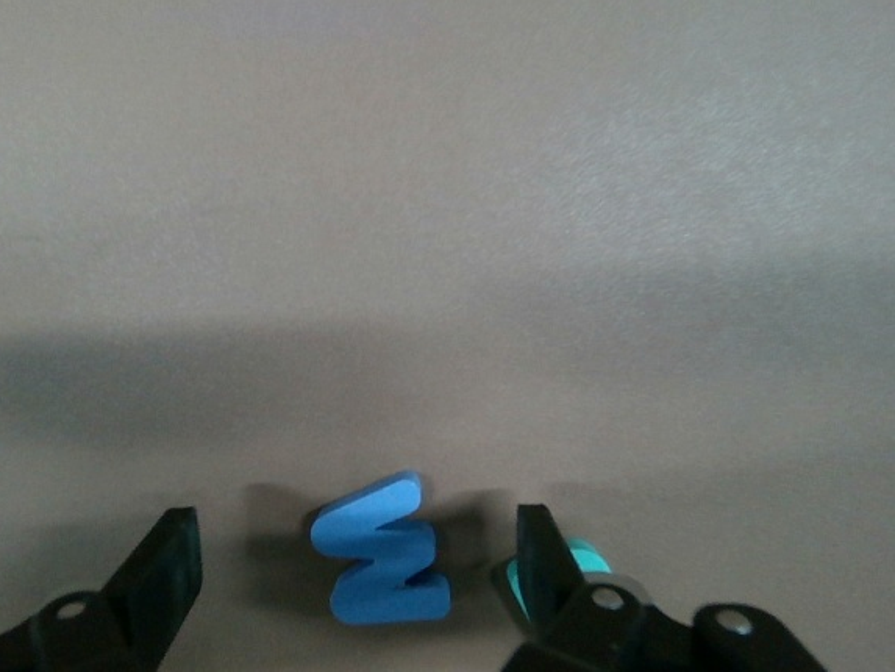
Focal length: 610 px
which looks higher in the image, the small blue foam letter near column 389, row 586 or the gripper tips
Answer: the gripper tips
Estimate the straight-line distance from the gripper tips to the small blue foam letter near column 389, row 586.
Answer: 0.020 m
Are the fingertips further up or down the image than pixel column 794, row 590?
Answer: up
